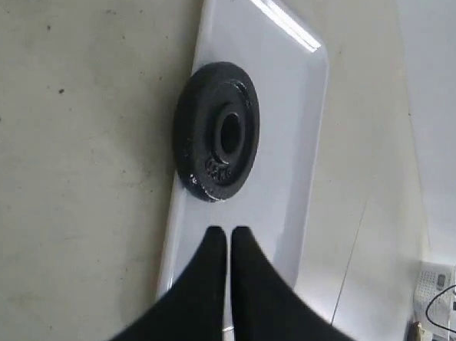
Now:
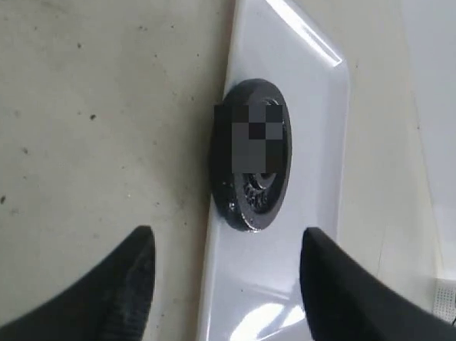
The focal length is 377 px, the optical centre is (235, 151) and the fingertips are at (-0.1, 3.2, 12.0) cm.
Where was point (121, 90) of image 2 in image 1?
[89, 67]
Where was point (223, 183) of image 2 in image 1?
[185, 156]
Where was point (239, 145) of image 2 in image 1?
[200, 121]
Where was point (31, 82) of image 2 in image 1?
[3, 59]
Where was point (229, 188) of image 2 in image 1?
[189, 161]
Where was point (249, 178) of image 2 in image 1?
[211, 153]
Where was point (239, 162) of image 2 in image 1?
[200, 138]
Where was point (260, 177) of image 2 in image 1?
[223, 153]
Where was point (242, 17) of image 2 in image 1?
[211, 2]
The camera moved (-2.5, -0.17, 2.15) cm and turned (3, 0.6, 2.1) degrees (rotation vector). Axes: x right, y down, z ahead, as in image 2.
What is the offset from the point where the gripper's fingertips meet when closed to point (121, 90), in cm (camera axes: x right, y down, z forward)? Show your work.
In image 1: (89, 67)
Lens distortion: small
Without the rotation = (89, 67) rotated by (-3, -0.6, -2.1) degrees = (83, 93)
Shift in x = 83 - 121 = -38 px
Pixels from centre = 83 - 235 = -152 px
Depth = (focal length * move right - pixels from centre * move ahead) / shift = (377 * (-2.5) - (-152) * 2.15) / (-38) = (-942.5 - (-326.8)) / (-38) = -615.7 / (-38) = 16.2 cm
Right of the camera = (x - centre x) * depth / focal length = (121 - 235) * 16.2 / 377 = -4.9 cm
Down from the camera = (y - centre y) * depth / focal length = (90 - 151) * 16.2 / 377 = -2.6 cm
From the fingertips = (right, down, depth) - fingertips = (-4.9, -2.6, 16.2) - (-0.1, 3.2, 12.0) = (-4.8, -5.8, 4.2) cm
Between the fingers? no
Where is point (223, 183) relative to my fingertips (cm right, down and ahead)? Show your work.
In image 1: (185, 156)
Lens distortion: small
Without the rotation = (185, 156) rotated by (-3, -0.6, -2.1) degrees = (181, 178)
Shift in x = 181 - 223 = -42 px
Pixels from centre = 181 - 235 = -54 px
Depth = (focal length * move right - pixels from centre * move ahead) / shift = (377 * (-2.5) - (-54) * 2.15) / (-42) = (-942.5 - (-116.1)) / (-42) = -826.4 / (-42) = 19.7 cm
Right of the camera = (x - centre x) * depth / focal length = (223 - 235) * 19.7 / 377 = -0.6 cm
Down from the camera = (y - centre y) * depth / focal length = (183 - 151) * 19.7 / 377 = 1.7 cm
From the fingertips = (right, down, depth) - fingertips = (-0.6, 1.7, 19.7) - (-0.1, 3.2, 12.0) = (-0.5, -1.5, 7.7) cm
Between the fingers? no
